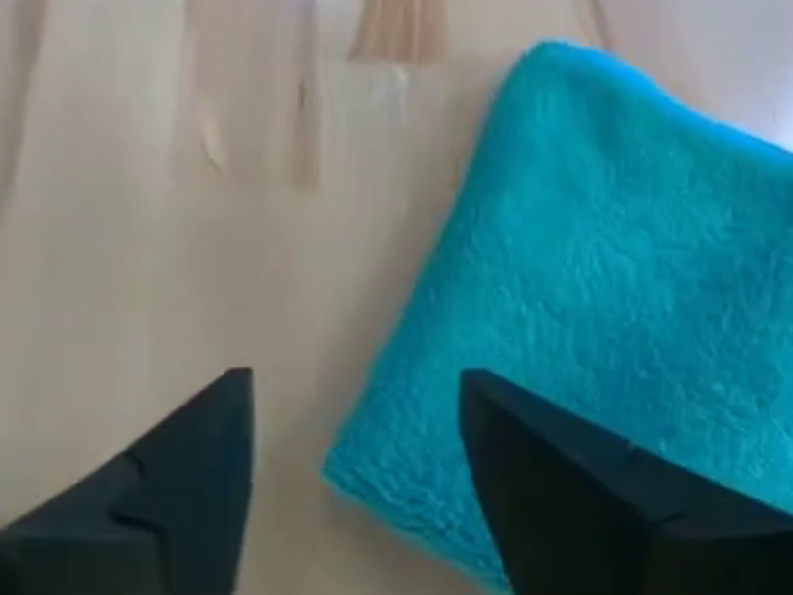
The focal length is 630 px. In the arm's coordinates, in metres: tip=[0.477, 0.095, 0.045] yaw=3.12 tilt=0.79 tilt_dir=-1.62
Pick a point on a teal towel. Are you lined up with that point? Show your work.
Teal towel: at (664, 310)
Going straight down, the gripper lands at: (351, 446)
Error right in the image ≈ 0.084 m
Error up in the image ≈ 0.037 m
Image right, in the arm's axes = (cos(yaw), sin(yaw)) = (cos(3.12), sin(3.12)) = (-1.000, 0.022)
Image up, in the arm's axes = (-sin(yaw), cos(yaw)) = (-0.022, -1.000)
Move = error right × image right + error up × image up = 0.084 × (-1.000, 0.022) + 0.037 × (-0.022, -1.000) = (-0.085, -0.035) m
Goal = tip + move = (0.477, 0.095) + (-0.085, -0.035) = (0.392, 0.060) m
Length of the move = √((-0.085)² + (-0.035)²) = 0.092 m
Lined up (within 0.02 m)? 0.092 ≥ 0.02, so no
